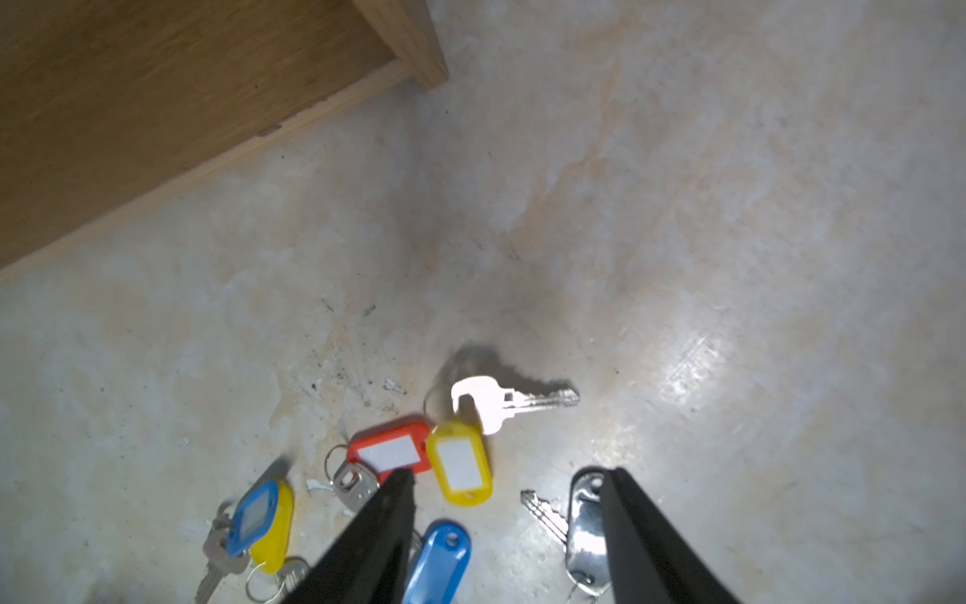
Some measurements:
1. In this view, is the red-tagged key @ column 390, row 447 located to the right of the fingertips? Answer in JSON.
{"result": false}
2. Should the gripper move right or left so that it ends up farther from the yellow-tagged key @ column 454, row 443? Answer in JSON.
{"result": "right"}
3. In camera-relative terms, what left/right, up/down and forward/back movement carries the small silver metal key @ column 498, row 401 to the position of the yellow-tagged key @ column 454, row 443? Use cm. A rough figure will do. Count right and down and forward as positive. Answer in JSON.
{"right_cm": -2, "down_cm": 1, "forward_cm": -1}
